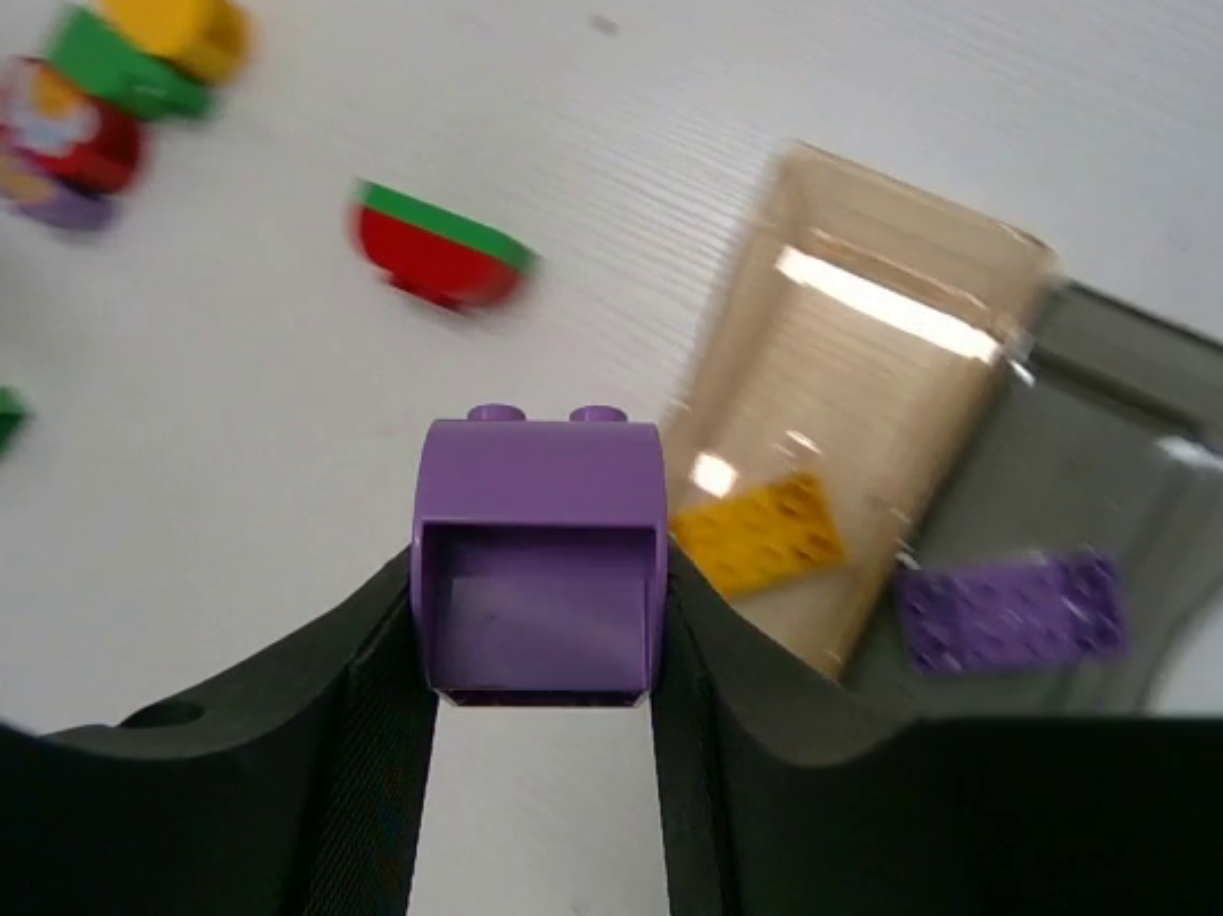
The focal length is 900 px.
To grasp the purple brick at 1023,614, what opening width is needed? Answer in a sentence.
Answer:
Side to side, the width of the purple brick at 1023,614 is about 32 millimetres.
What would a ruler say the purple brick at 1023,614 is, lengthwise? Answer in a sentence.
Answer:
Physically, the purple brick at 1023,614 is about 63 millimetres in length.
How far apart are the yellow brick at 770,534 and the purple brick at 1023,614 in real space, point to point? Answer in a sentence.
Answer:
Measured point to point, the yellow brick at 770,534 and the purple brick at 1023,614 are 80 millimetres apart.
